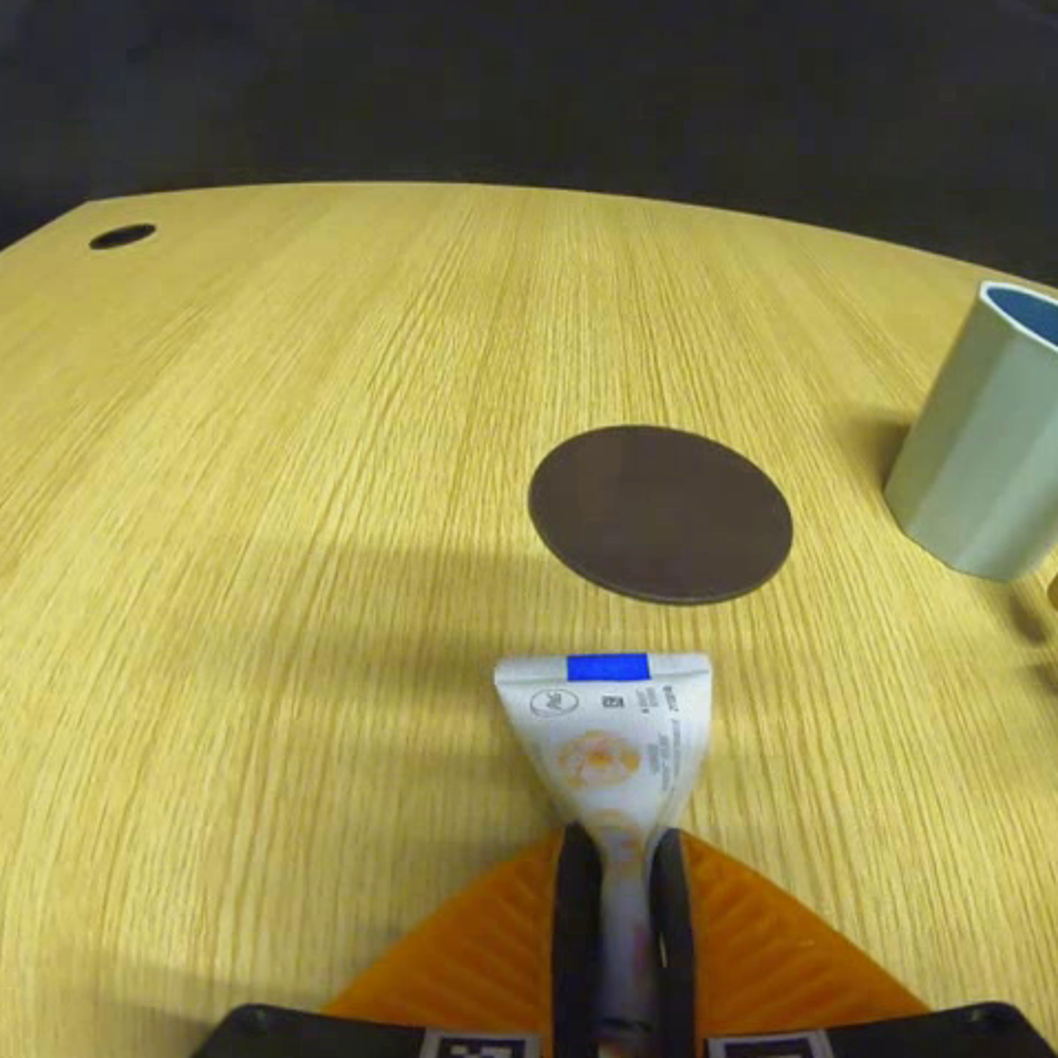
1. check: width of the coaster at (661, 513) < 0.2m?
Yes.
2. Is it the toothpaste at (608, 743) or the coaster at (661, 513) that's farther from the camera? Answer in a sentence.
From the camera's viewpoint, the farther of the toothpaste at (608, 743) and the coaster at (661, 513) is the coaster.
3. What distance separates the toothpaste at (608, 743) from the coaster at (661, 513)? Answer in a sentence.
The straight-line distance between the toothpaste at (608, 743) and the coaster at (661, 513) is 0.115m.
